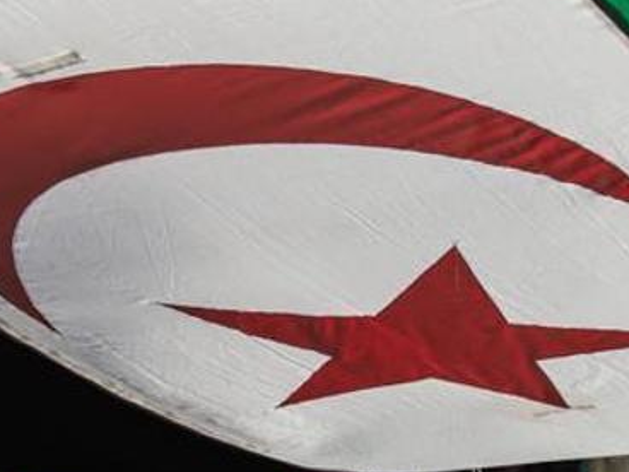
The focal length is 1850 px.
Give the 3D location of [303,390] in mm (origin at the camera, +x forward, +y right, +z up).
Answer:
(4184, -25, -351)

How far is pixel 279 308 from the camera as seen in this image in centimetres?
388

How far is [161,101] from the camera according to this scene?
3.19m

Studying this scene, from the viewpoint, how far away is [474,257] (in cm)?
359

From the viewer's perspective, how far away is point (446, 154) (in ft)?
10.7

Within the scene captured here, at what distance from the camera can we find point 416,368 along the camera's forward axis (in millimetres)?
4016

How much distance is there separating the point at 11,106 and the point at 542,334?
1.20 metres

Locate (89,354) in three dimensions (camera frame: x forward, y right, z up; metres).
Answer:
(4.16, -0.50, -0.27)

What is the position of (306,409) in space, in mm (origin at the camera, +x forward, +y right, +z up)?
(4283, -18, -403)

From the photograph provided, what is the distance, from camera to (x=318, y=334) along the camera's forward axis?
3.96 m

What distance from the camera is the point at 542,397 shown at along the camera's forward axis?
3981 mm

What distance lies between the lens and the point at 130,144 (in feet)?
11.0

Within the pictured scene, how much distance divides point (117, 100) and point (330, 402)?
1.25 metres

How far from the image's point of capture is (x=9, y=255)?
12.4 ft
